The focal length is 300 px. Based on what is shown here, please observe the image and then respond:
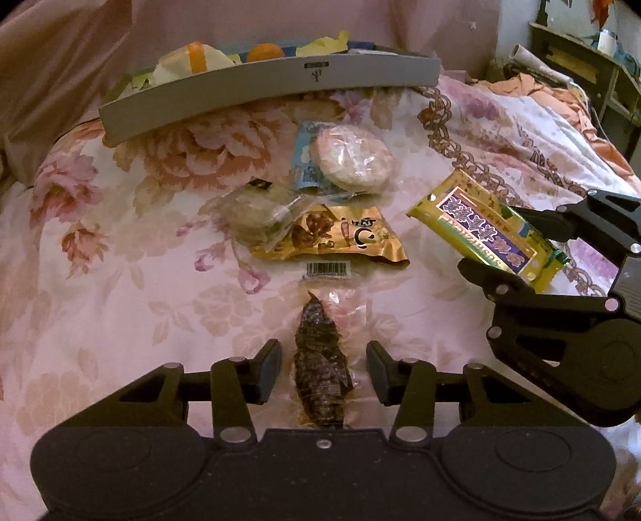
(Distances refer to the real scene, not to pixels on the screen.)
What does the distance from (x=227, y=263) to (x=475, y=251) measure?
163mm

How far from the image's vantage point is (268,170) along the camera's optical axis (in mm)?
257

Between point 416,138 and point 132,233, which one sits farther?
point 416,138

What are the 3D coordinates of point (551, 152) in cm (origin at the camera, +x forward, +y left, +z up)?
(33.4, -35.3, 19.2)

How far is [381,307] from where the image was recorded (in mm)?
182

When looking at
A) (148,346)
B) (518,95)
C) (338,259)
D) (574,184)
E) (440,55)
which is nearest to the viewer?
(148,346)

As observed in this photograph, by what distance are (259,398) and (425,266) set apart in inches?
5.94

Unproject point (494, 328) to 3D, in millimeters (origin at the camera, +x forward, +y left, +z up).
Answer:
(126, -83, -25)

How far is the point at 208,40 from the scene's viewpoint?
1.152 ft

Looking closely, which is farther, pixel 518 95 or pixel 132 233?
pixel 518 95

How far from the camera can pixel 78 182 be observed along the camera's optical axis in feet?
0.650

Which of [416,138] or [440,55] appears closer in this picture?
[416,138]

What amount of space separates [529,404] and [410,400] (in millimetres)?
34

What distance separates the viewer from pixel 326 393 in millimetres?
130

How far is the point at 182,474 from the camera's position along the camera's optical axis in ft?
0.140

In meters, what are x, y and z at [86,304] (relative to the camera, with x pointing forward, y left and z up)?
(0.162, 0.167, -0.020)

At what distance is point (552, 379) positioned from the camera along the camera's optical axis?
0.086 meters

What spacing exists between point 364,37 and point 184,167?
1.733 ft

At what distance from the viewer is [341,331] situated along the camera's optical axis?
16.9 cm

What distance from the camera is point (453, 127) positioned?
32.7 centimetres

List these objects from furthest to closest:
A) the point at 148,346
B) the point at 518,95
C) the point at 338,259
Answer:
the point at 518,95, the point at 338,259, the point at 148,346

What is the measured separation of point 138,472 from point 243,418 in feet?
0.098

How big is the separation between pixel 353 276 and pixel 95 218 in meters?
0.227
